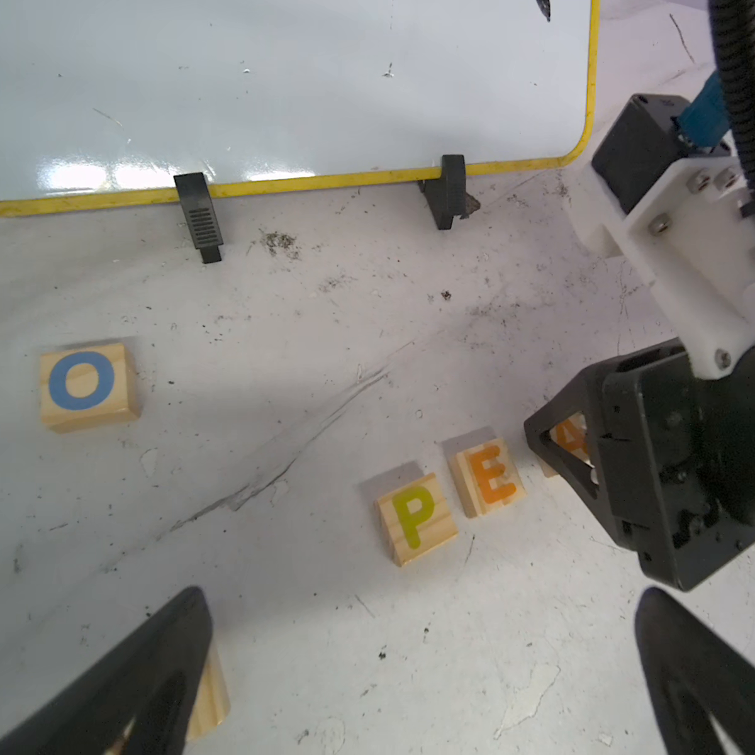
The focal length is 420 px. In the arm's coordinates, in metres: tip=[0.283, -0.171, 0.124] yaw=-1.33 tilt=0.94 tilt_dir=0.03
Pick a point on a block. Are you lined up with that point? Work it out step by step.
Block: at (88, 379)
Spot straight below the gripper: (363, 599)
Gap right in the image ~ -0.122 m
Gap up in the image ~ 0.078 m
Image right, in the arm's axes = (cos(yaw), sin(yaw)) = (cos(-1.33), sin(-1.33)) = (0.238, -0.971)
Image up, in the arm's axes = (-sin(yaw), cos(yaw)) = (0.971, 0.238)
Move = gap right * image right + gap up * image up = -0.122 * (0.238, -0.971) + 0.078 * (0.971, 0.238) = (0.047, 0.137) m
Target = tip + move = (0.283, -0.171) + (0.047, 0.137) = (0.330, -0.034) m
Length of the move = sqrt(0.047**2 + 0.137**2) = 0.145 m
Lined up (within 0.02 m)? 0.145 >= 0.02, so no
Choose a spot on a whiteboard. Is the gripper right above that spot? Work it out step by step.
Whiteboard: at (50, 106)
Spot straight below the gripper: (363, 599)
Gap right in the image ~ -0.151 m
Gap up in the image ~ 0.178 m
Image right, in the arm's axes = (cos(yaw), sin(yaw)) = (cos(-1.33), sin(-1.33)) = (0.238, -0.971)
Image up, in the arm's axes = (-sin(yaw), cos(yaw)) = (0.971, 0.238)
Move = gap right * image right + gap up * image up = -0.151 * (0.238, -0.971) + 0.178 * (0.971, 0.238) = (0.137, 0.189) m
Target = tip + move = (0.283, -0.171) + (0.137, 0.189) = (0.420, 0.018) m
Length of the move = sqrt(0.137**2 + 0.189**2) = 0.233 m
Lined up (within 0.02 m)? 0.233 >= 0.02, so no
